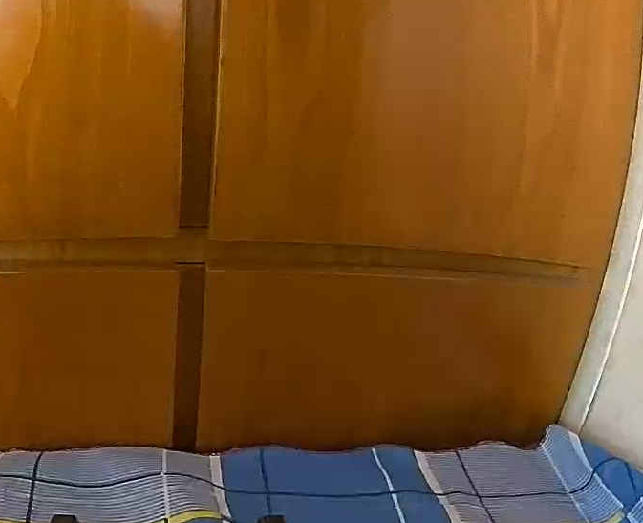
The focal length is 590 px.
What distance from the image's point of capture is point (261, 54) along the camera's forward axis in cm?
36.4

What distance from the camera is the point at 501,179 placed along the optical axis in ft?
1.487

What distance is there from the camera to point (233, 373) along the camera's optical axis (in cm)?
43.2

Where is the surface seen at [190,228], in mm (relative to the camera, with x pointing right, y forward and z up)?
(-87, 388, 23)

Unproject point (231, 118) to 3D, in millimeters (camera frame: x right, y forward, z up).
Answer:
(-54, 371, 94)

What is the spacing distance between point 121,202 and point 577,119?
37.3 centimetres

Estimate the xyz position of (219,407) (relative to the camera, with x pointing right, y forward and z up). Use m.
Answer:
(-0.078, 0.438, -0.113)

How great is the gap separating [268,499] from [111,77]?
0.303 meters

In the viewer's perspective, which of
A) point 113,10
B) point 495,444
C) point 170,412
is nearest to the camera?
point 113,10

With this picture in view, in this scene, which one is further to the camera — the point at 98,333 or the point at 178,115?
the point at 98,333

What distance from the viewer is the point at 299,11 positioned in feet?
1.187

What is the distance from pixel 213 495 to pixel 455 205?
278 millimetres

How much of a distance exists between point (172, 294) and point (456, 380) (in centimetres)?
26.0

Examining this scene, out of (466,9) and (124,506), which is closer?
(124,506)

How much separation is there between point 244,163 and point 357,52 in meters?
0.111

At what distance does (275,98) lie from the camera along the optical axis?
1.234 feet

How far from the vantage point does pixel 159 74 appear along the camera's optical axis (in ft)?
1.139

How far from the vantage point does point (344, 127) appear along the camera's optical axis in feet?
1.308

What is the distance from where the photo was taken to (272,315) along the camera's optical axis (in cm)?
42.8

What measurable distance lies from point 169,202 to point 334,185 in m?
0.114

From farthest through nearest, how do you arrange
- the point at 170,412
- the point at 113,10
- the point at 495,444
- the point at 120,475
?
the point at 495,444 → the point at 170,412 → the point at 120,475 → the point at 113,10

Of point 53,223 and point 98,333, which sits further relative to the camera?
point 98,333

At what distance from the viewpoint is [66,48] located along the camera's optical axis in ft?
1.060
